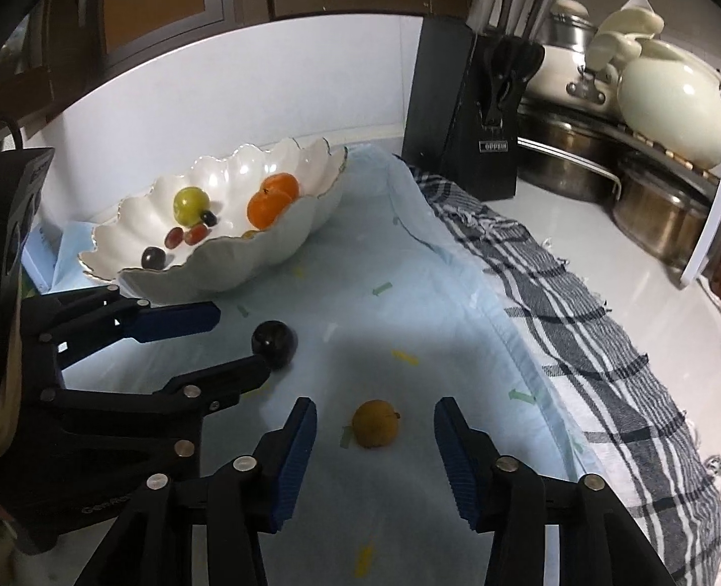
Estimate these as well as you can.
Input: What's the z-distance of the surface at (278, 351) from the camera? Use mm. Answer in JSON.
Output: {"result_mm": 173}
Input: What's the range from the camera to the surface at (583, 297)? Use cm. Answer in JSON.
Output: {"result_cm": 20.3}
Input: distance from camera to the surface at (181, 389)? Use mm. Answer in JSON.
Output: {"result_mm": 101}
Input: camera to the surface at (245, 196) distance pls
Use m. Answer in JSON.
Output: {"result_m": 0.365}
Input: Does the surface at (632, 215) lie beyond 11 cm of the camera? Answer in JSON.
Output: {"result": true}
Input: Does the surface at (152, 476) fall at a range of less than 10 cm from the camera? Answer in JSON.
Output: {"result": true}
